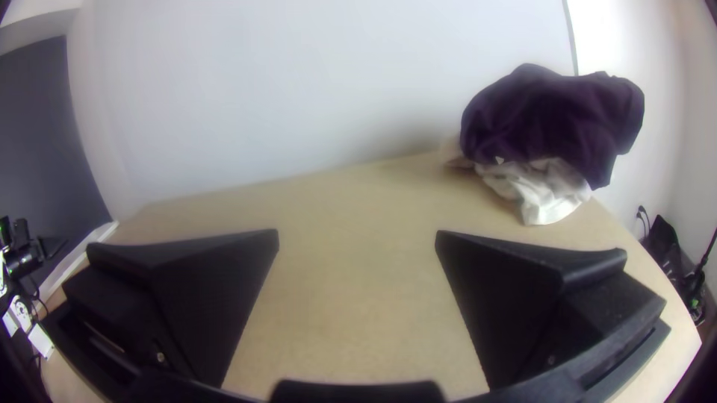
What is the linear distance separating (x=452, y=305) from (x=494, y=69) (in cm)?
59.6

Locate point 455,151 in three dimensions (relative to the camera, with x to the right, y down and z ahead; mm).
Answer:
(164, -33, 415)

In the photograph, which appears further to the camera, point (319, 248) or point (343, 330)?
point (319, 248)

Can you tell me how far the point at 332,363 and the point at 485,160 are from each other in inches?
11.28

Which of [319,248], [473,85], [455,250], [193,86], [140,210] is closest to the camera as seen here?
[455,250]

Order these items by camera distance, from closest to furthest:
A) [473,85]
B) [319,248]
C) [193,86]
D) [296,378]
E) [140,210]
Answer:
[296,378] → [319,248] → [473,85] → [193,86] → [140,210]

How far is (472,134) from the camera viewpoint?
29.8 cm

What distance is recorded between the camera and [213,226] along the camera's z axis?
0.46 metres

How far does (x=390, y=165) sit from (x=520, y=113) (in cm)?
31.7

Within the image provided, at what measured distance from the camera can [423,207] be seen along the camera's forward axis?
0.36 m

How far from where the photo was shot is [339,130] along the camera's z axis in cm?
68.5

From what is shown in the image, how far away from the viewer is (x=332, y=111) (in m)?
0.67

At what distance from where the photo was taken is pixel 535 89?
0.738ft

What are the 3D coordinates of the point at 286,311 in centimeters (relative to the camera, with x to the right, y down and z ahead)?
(-7.7, 14.9, 23.5)

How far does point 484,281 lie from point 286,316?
8.99 inches

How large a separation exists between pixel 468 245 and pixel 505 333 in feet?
0.11

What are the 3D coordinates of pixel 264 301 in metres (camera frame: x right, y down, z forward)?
(-0.109, 0.150, 0.252)

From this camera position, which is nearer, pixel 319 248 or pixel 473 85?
pixel 319 248

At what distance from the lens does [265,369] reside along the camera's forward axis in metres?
0.17

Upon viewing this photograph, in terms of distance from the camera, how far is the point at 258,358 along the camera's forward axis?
0.18 m

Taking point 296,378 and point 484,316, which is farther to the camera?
point 296,378

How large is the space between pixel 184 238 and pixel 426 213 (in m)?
0.46

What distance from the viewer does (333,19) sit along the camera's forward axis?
1.859 feet
